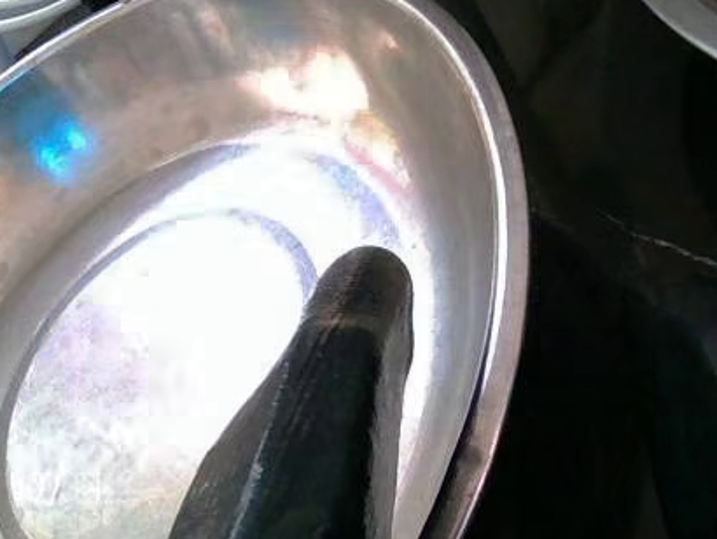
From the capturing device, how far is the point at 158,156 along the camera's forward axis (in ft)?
0.677

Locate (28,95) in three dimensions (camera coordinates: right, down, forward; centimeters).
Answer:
(-9.4, -5.0, 20.8)

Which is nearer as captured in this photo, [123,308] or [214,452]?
[214,452]

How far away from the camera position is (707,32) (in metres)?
0.094

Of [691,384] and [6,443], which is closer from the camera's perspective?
[691,384]

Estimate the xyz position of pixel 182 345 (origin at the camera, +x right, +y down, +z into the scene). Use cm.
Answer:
(-4.0, 1.7, 16.5)

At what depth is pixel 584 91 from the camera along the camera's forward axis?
14.6 cm

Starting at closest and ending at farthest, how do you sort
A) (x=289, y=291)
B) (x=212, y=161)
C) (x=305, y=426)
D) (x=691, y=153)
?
(x=305, y=426), (x=691, y=153), (x=289, y=291), (x=212, y=161)

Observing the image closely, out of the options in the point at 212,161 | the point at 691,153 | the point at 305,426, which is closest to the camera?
the point at 305,426

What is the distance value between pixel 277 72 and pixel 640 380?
13.0cm

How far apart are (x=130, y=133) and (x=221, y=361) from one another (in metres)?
0.084

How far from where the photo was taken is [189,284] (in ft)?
0.573

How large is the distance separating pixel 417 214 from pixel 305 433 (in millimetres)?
87

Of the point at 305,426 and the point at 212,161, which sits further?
the point at 212,161

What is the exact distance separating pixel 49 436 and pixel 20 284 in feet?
0.193

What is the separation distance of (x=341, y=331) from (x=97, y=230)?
5.96 inches

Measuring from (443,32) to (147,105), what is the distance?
112 millimetres

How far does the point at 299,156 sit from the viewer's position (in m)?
0.176

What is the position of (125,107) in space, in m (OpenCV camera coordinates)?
(-0.066, -0.046, 0.206)

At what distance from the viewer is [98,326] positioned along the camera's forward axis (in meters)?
0.183

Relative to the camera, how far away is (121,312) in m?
0.182

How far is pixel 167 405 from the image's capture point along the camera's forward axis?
0.157m

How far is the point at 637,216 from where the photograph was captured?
0.409 ft
